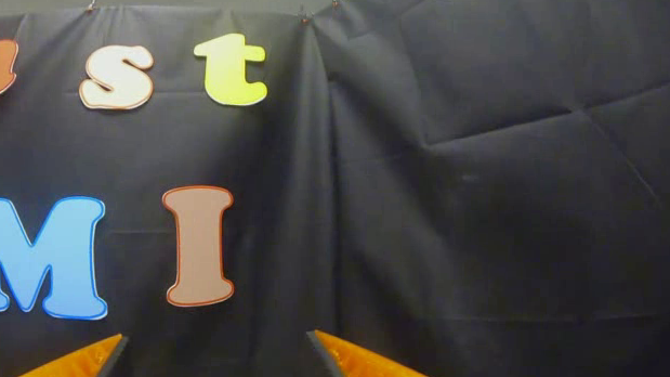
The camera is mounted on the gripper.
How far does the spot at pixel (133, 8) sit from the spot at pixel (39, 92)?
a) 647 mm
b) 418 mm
b)

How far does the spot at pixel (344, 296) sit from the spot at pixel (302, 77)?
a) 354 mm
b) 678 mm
b)

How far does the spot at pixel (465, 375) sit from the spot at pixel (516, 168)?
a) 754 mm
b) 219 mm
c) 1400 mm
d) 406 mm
d)

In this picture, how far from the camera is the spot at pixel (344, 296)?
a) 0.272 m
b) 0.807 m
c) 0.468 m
b)

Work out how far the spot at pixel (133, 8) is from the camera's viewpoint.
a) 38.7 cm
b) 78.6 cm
b)

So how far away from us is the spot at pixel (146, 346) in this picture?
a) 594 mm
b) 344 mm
a)

